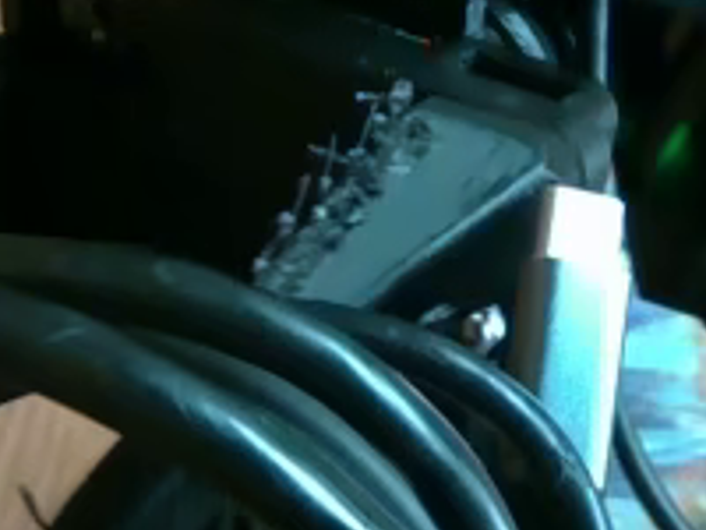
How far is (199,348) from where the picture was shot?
0.080m

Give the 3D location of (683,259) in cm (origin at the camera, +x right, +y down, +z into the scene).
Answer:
(6.9, -0.1, 23.4)

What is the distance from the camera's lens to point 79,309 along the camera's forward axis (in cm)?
8.0

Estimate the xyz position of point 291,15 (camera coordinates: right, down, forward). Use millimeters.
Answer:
(-8, -35, 166)

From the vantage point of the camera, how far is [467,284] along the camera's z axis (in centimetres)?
12.7

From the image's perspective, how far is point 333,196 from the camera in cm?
12.7

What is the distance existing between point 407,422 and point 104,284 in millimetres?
23

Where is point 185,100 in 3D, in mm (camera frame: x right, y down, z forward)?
(-23, -23, 170)

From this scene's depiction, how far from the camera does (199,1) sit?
0.547ft

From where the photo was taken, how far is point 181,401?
0.073 metres

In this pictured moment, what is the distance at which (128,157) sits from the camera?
0.592 ft

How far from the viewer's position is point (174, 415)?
2.87 inches

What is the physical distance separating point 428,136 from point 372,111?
18 mm

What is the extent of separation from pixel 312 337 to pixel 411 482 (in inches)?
0.50

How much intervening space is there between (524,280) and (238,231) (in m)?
0.059

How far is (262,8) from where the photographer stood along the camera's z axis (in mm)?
167
